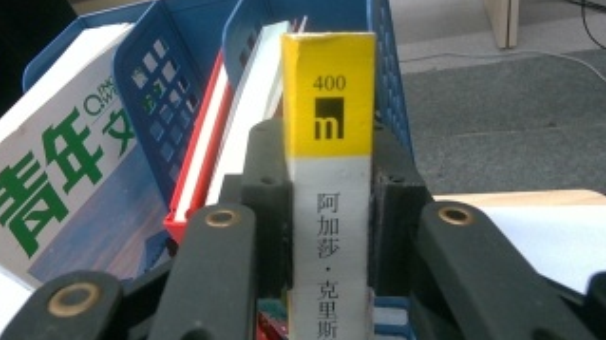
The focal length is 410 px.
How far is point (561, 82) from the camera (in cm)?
135.5
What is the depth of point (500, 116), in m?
1.335
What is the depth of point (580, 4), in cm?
160.0
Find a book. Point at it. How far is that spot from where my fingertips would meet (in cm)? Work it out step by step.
Where the fingertips would meet: at (311, 146), depth ≈ 11.2 cm
Book: at (48, 183), depth ≈ 27.7 cm
Forward = object depth - fingertip depth = 27.7 - 11.2 = 16.5 cm
Right of the fingertips ≈ -16.4 cm
Down from the fingertips ≈ 3.4 cm
Straight-line distance = √(forward² + right² + down²) = √(16.5² + (-16.4)² + 3.4²) = 23.5 cm
